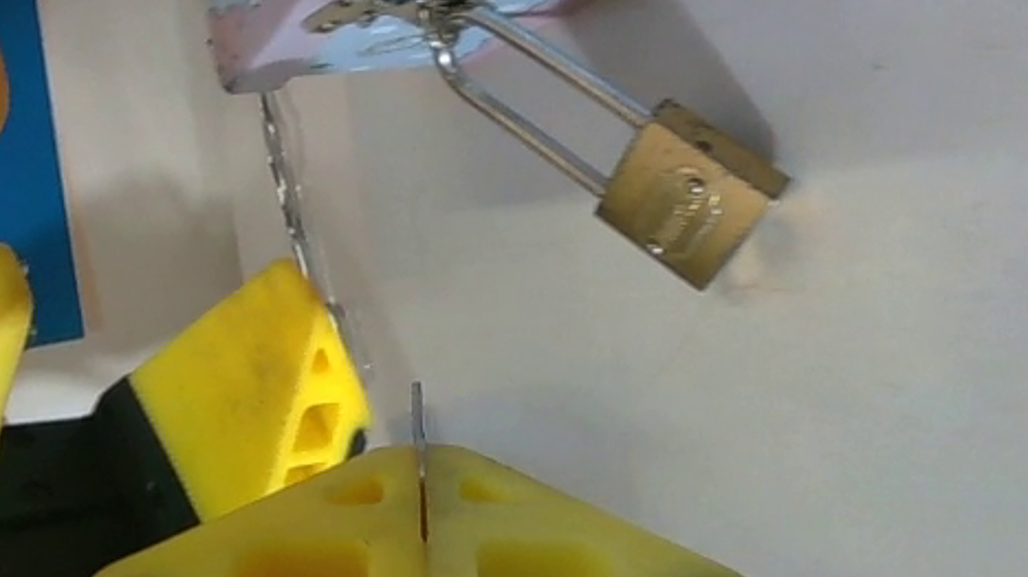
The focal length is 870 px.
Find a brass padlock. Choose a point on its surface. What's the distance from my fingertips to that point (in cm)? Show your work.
Where the fingertips would meet: pixel (424, 492), depth ≈ 9.4 cm
Brass padlock: pixel (687, 192), depth ≈ 15.0 cm
Forward = object depth - fingertip depth = 15.0 - 9.4 = 5.6 cm
Right of the fingertips ≈ 4.6 cm
Down from the fingertips ≈ -3.2 cm
Straight-line distance = sqrt(forward^2 + right^2 + down^2) = sqrt(5.6^2 + 4.6^2 + (-3.2)^2) = 7.9 cm
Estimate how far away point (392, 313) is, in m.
0.364
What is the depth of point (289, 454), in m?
0.163
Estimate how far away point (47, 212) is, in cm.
70.9
